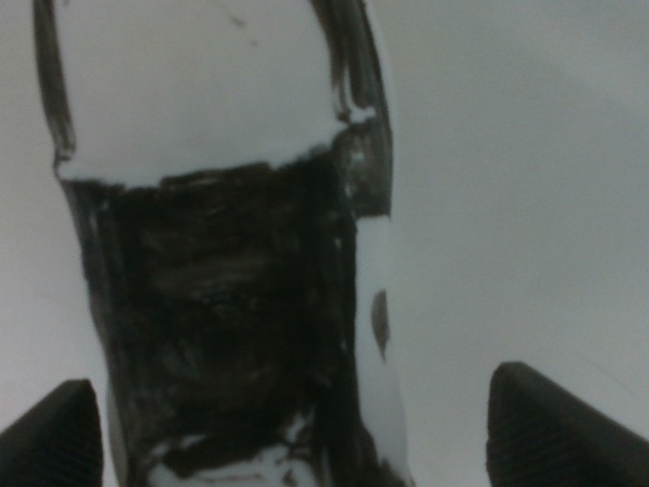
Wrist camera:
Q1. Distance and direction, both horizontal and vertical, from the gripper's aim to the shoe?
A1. left 0.01 m and up 0.04 m

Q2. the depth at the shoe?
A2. 0.08 m

